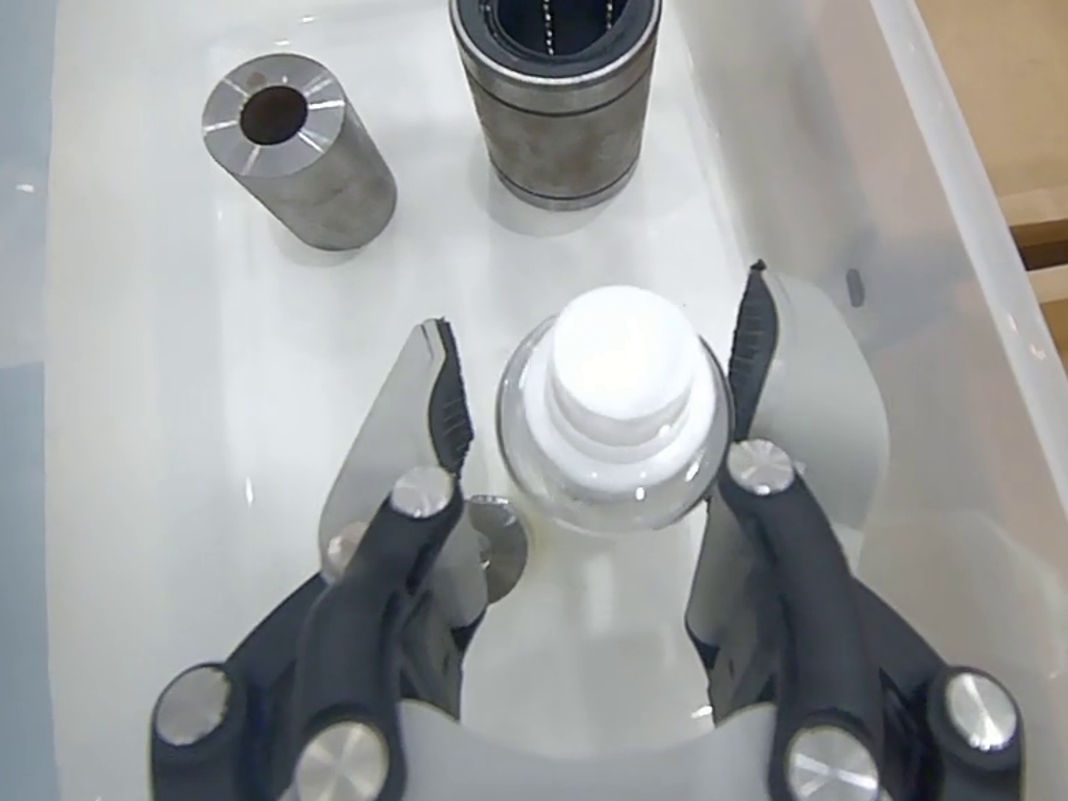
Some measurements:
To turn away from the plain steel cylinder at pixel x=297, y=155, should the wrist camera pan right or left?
right
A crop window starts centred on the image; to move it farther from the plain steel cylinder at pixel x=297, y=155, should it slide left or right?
right
